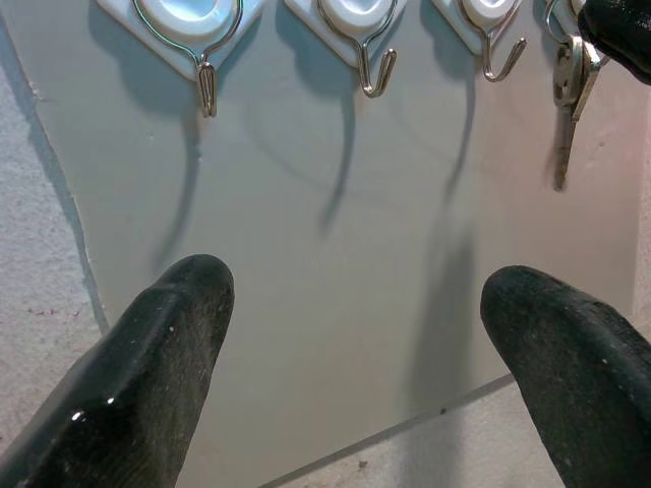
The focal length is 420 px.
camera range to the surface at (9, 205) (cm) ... 13.8
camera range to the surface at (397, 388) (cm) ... 22.9
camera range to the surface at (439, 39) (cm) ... 18.0
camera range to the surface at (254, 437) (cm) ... 20.0
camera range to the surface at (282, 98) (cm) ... 16.1
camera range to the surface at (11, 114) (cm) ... 13.1
